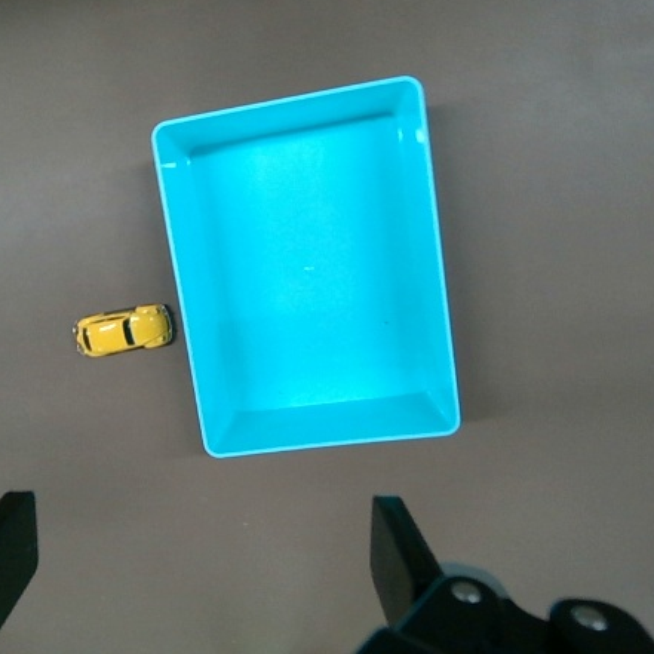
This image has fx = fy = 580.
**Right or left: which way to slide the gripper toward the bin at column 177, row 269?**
left

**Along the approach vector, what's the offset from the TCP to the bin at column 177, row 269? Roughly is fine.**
about 38 cm

